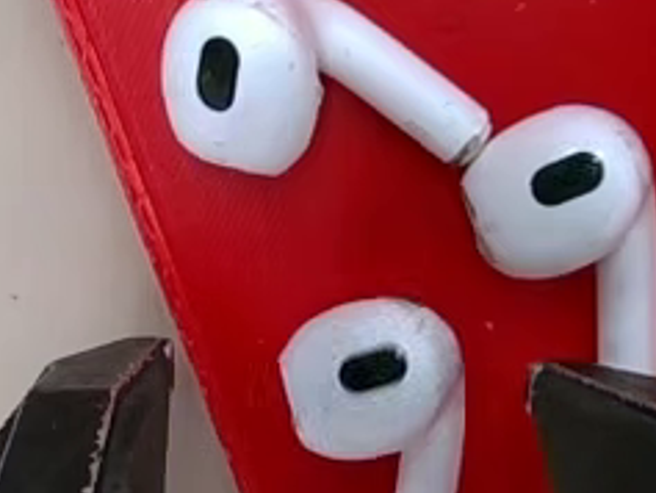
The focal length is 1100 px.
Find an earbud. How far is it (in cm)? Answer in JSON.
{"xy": [372, 372], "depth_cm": 10.9}
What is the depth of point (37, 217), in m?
0.111
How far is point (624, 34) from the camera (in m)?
0.109
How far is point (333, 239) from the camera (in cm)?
11.4
